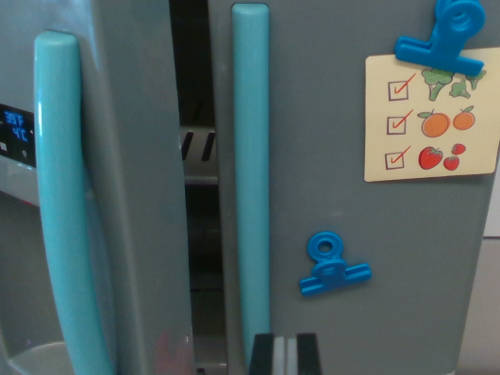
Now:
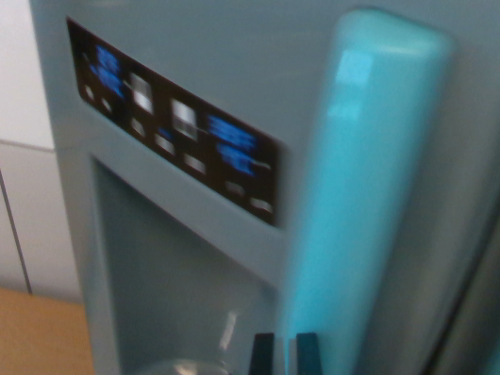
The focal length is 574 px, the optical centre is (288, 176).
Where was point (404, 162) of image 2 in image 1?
[74, 92]
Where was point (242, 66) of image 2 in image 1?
[11, 74]
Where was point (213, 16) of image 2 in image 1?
out of view
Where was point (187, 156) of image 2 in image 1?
[0, 143]
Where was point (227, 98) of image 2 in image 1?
[9, 95]
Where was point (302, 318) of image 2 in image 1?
[49, 187]
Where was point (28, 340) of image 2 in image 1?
out of view
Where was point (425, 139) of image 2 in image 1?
[82, 81]
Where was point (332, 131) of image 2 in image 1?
[36, 82]
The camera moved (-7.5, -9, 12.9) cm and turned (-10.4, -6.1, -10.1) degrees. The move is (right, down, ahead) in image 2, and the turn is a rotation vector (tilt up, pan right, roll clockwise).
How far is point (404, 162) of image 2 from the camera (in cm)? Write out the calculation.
In image 1: (74, 92)
Lens distortion: small
Without the rotation = (74, 92) rotated by (10.4, 6.1, 10.1) degrees = (160, -46)
Disparity in x = 160 - 404 = -244 px
Pixels from centre = 160 - 288 = -128 px
Depth = (focal length · move right - pixels from centre · move ahead) / disparity = (574 · (-7.5) - (-128) · 12.9) / (-244) = (-4305 - (-1651.2)) / (-244) = -2653.8 / (-244) = 10.9 cm
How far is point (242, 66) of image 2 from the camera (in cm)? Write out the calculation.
In image 1: (11, 74)
Lens distortion: small
Without the rotation = (11, 74) rotated by (10.4, 6.1, 10.1) degrees = (101, -74)
Disparity in x = 101 - 242 = -141 px
Pixels from centre = 101 - 288 = -187 px
Depth = (focal length · move right - pixels from centre · move ahead) / disparity = (574 · (-7.5) - (-187) · 12.9) / (-141) = (-4305 - (-2412.3)) / (-141) = -1892.7 / (-141) = 13.4 cm
